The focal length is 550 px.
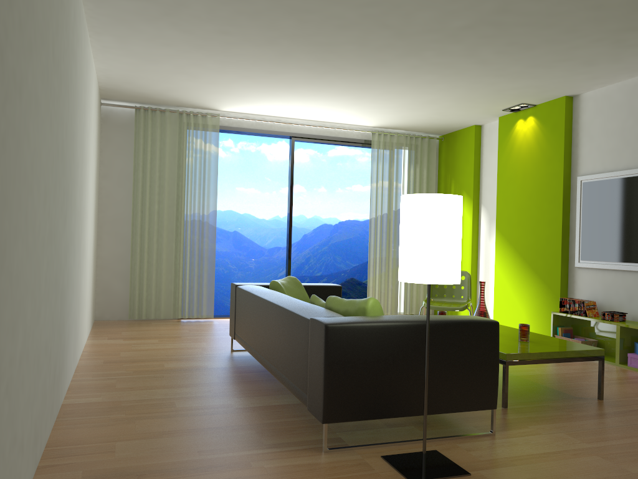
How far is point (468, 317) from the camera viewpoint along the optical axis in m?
3.04

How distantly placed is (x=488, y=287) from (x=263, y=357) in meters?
4.18

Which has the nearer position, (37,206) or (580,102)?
(37,206)

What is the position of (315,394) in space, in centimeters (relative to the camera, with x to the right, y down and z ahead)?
(-2, 77, 276)

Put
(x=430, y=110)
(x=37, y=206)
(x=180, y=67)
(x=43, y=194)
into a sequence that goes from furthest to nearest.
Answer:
(x=430, y=110) > (x=180, y=67) > (x=43, y=194) > (x=37, y=206)

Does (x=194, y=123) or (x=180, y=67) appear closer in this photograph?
(x=180, y=67)

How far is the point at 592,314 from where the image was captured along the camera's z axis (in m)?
5.30

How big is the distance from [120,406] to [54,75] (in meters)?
1.91

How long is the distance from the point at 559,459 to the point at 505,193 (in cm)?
448

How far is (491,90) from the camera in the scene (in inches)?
224

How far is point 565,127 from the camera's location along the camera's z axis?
19.1ft

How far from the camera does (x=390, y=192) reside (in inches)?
307

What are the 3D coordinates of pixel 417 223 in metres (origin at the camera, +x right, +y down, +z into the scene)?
(0.43, -0.07, 2.44)

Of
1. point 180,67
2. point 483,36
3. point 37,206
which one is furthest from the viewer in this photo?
point 180,67

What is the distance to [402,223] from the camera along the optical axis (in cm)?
252

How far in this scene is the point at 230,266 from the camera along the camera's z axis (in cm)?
1338

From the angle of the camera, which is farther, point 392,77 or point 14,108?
point 392,77

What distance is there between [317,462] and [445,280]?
103 cm

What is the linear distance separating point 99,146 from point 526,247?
5159 millimetres

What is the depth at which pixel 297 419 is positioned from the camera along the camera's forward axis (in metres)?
3.16

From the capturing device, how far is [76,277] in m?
4.02

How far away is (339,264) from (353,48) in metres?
9.43

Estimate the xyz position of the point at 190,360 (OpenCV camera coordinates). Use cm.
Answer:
(-107, 101, 463)
